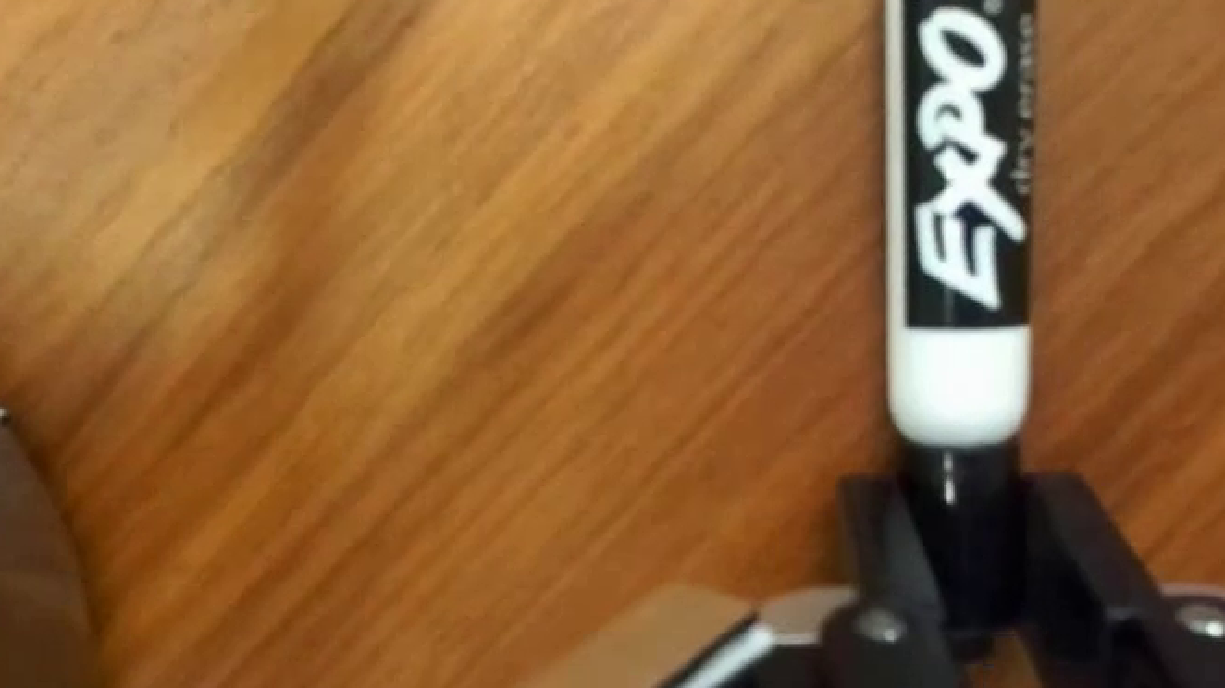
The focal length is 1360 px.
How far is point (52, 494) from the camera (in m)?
0.184
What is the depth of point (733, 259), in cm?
18.1
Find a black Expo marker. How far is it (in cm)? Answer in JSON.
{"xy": [963, 206], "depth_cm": 15.6}
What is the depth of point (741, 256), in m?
0.181
